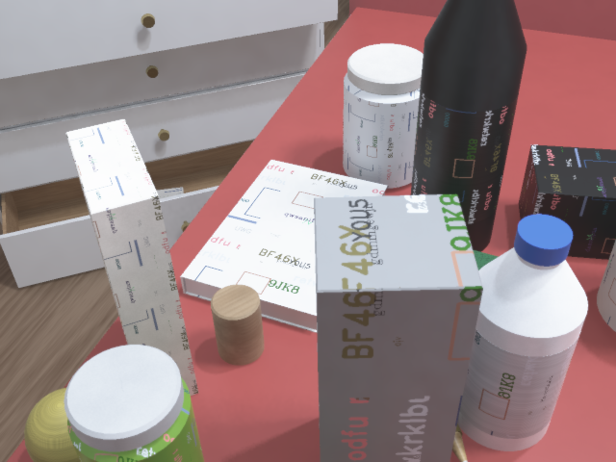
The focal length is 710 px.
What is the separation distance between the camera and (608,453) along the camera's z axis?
1.575 ft

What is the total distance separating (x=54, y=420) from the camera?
1.464 ft

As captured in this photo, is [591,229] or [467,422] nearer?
[467,422]

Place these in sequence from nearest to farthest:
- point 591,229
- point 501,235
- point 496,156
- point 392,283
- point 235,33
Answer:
point 392,283, point 496,156, point 591,229, point 501,235, point 235,33

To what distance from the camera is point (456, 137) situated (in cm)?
54.8

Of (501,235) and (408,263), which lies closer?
(408,263)

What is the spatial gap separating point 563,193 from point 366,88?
0.193m

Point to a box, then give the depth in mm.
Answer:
(393, 325), 341 mm

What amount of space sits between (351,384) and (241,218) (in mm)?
302

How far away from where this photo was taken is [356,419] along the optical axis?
390mm

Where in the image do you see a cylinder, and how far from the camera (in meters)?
(238, 323), 0.512 meters

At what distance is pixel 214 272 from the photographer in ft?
1.946

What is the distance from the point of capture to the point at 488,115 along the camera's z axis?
1.750ft

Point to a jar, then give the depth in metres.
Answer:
(131, 409), 0.361 metres

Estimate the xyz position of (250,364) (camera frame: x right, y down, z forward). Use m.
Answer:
(-0.044, 0.102, 0.545)

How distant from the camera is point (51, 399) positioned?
457 millimetres

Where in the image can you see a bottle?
[523, 338]

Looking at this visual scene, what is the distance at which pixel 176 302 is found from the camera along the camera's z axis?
1.513ft

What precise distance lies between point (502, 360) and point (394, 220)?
5.10 inches

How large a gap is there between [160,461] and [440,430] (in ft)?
0.504

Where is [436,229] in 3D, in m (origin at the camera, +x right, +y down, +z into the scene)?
(0.064, -0.001, 0.355)
